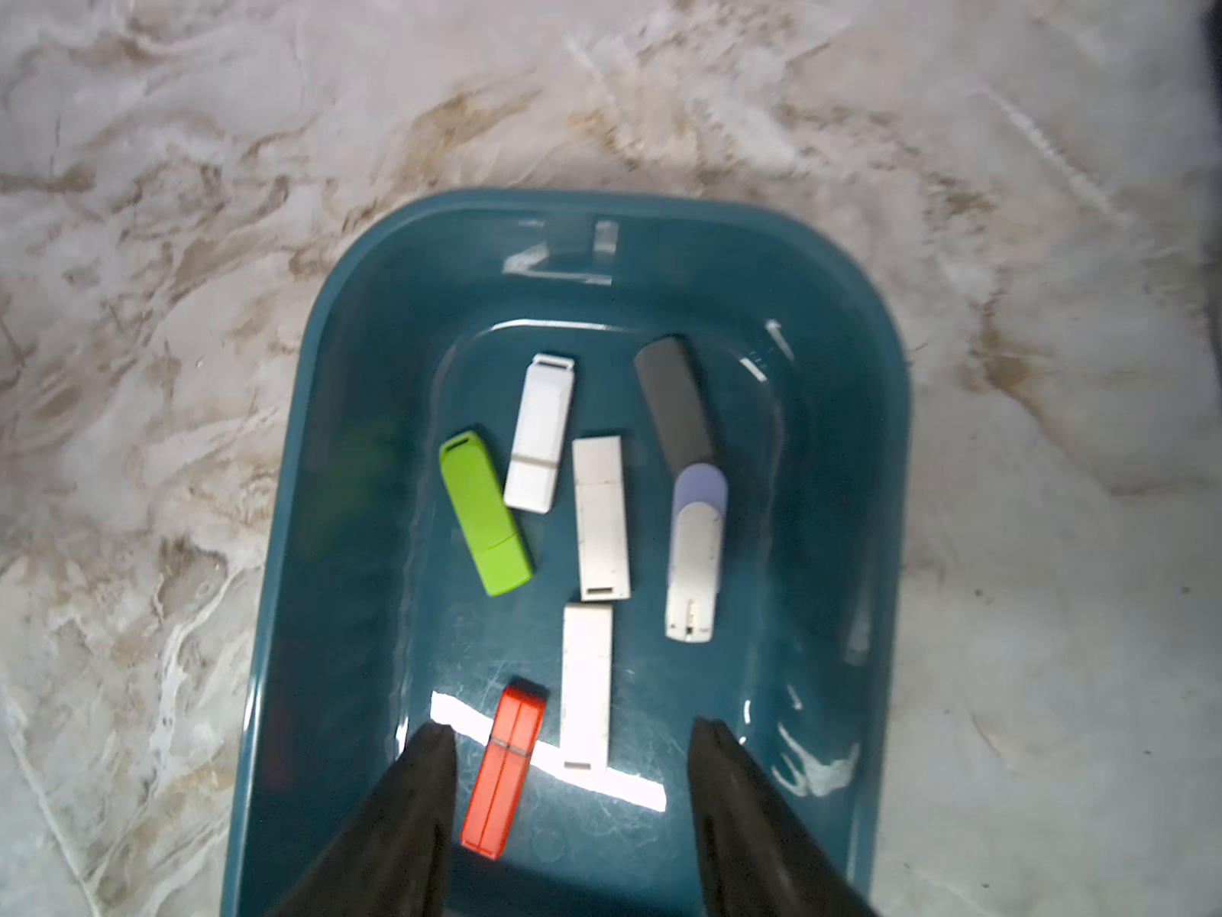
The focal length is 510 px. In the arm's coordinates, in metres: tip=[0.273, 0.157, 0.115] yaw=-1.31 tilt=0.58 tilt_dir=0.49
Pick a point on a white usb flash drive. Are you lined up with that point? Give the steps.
White usb flash drive: pixel (552, 371)
Going straight down, the gripper lands at: (617, 631)
Offset right in the picture ≈ -0.025 m
Offset up in the picture ≈ 0.090 m
Picture right, in the arm's axes = (cos(yaw), sin(yaw)) = (cos(-1.31), sin(-1.31)) = (0.258, -0.966)
Picture up, in the arm's axes = (-sin(yaw), cos(yaw)) = (0.966, 0.258)
Move = offset right × picture right + offset up × picture up = -0.025 × (0.258, -0.966) + 0.090 × (0.966, 0.258) = (0.080, 0.047) m
Goal = tip + move = (0.273, 0.157) + (0.080, 0.047) = (0.353, 0.204) m
Distance to move = √(0.080² + 0.047²) = 0.093 m
Lined up (within 0.02 m)? 0.093 ≥ 0.02, so no
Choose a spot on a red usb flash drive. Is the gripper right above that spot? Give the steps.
Red usb flash drive: pixel (522, 708)
Going straight down, the gripper lands at: (617, 631)
Offset right in the picture ≈ -0.035 m
Offset up in the picture ≈ -0.027 m
Picture right, in the arm's axes = (cos(yaw), sin(yaw)) = (cos(-1.31), sin(-1.31)) = (0.258, -0.966)
Picture up, in the arm's axes = (-sin(yaw), cos(yaw)) = (0.966, 0.258)
Move = offset right × picture right + offset up × picture up = -0.035 × (0.258, -0.966) + (-0.027) × (0.966, 0.258) = (-0.035, 0.027) m
Goal = tip + move = (0.273, 0.157) + (-0.035, 0.027) = (0.238, 0.184) m
Distance to move = √((-0.035)² + 0.027²) = 0.044 m
Lined up (within 0.02 m)? 0.044 ≥ 0.02, so no
